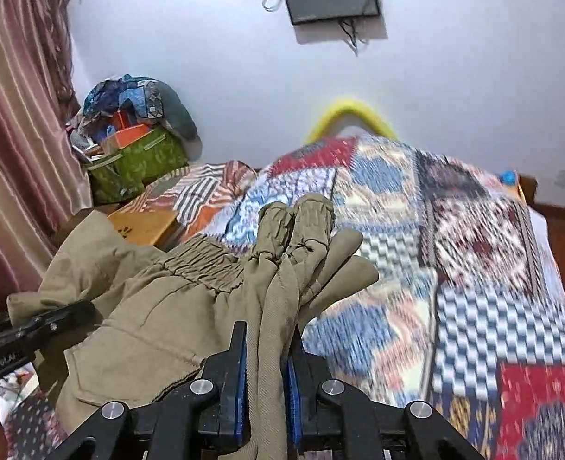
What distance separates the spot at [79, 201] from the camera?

128.9 cm.

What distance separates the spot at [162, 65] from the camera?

135.0 cm.

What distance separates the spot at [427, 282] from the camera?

32.5 cm.

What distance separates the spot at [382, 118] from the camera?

123.5 cm.

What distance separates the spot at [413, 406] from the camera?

6.5 cm.

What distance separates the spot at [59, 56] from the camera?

126.9 cm.

